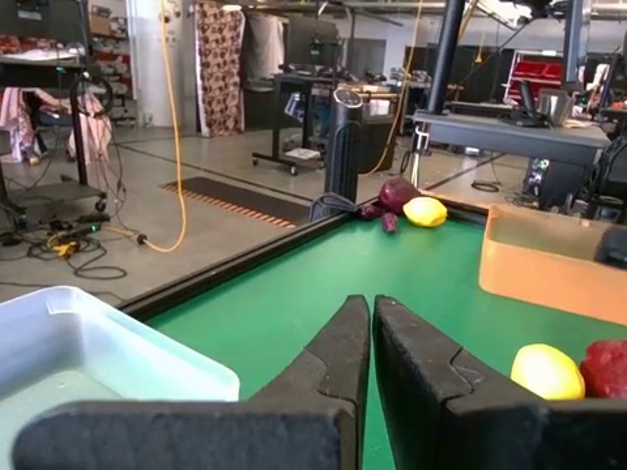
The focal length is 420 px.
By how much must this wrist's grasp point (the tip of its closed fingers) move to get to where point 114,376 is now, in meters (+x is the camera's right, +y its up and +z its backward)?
(-0.164, -0.086, -0.213)

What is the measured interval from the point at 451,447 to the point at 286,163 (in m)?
4.736

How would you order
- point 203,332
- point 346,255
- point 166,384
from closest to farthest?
point 166,384 < point 203,332 < point 346,255

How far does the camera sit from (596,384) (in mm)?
303

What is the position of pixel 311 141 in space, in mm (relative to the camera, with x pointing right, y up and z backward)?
(-14, 1034, -4704)

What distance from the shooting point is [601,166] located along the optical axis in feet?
1.984

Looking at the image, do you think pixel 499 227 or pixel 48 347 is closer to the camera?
pixel 48 347

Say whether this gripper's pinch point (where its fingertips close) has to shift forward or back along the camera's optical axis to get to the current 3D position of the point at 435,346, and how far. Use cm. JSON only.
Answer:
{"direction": "back", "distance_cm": 3.4}

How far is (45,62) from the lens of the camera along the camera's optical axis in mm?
2390

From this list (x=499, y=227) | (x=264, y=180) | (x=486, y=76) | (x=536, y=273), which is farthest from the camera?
(x=486, y=76)

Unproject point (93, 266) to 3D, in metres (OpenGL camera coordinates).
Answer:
(-1.223, -0.179, -2.403)

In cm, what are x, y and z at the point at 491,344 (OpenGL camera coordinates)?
(17.4, -10.6, -40.3)

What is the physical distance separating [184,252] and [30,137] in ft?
6.907

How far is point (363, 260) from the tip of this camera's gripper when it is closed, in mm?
463

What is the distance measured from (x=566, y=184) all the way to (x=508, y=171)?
4.299 metres

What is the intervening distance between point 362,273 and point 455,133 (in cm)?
70.1

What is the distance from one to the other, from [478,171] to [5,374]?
5.113 meters

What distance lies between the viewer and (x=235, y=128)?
5.935m

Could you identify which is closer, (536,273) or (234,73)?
(536,273)

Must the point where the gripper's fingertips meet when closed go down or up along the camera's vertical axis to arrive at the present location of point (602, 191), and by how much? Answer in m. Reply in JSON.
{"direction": "up", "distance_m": 0.085}

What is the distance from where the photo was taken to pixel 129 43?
17.239 ft

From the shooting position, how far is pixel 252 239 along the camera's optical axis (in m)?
2.869

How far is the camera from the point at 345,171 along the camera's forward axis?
70.01 inches

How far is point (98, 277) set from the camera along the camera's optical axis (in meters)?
2.293

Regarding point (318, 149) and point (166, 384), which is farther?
point (318, 149)

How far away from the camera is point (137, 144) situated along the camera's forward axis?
5236 mm

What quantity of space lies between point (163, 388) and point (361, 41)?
547.1cm
